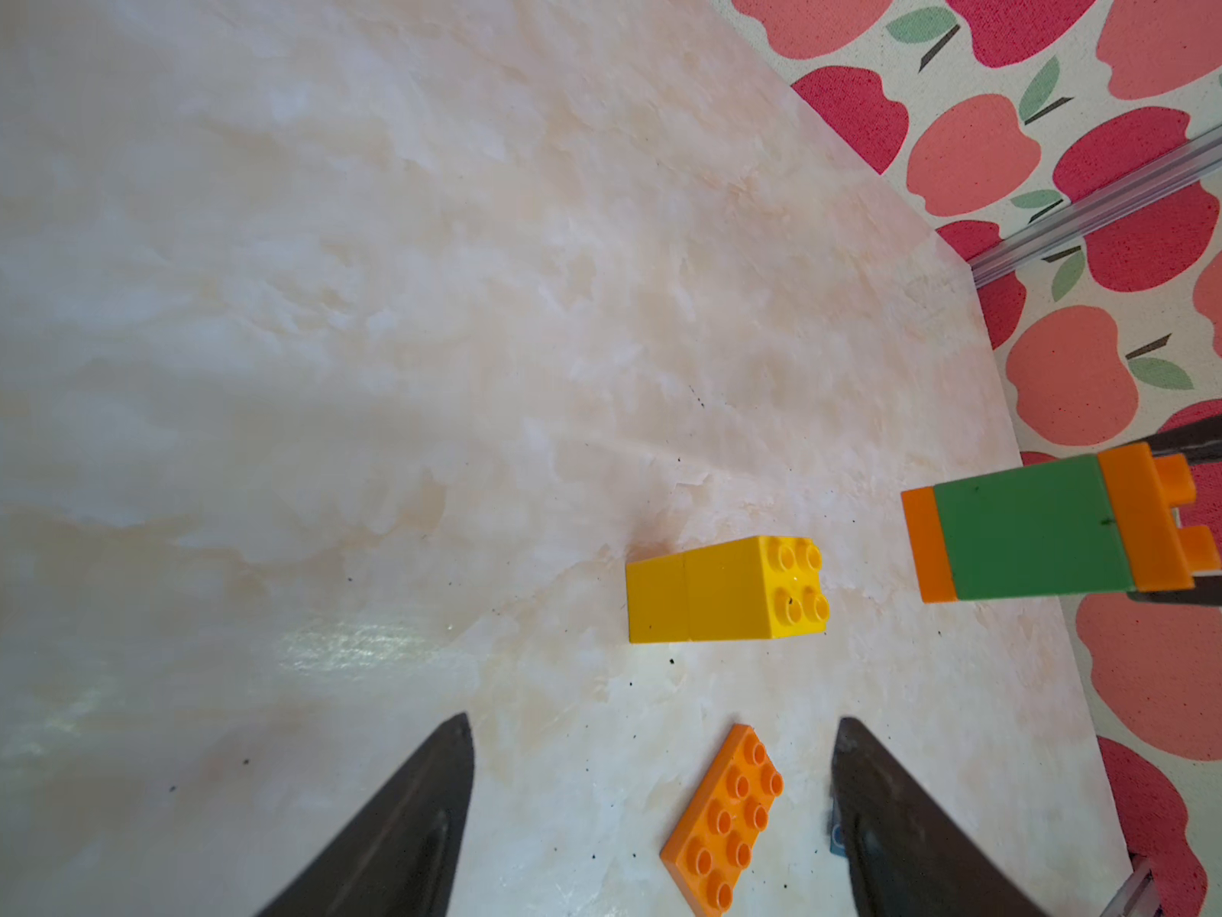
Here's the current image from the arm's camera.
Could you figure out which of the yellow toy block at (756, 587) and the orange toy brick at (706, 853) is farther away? orange toy brick
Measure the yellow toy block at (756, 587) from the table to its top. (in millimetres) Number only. 77
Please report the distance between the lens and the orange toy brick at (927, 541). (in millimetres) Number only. 156
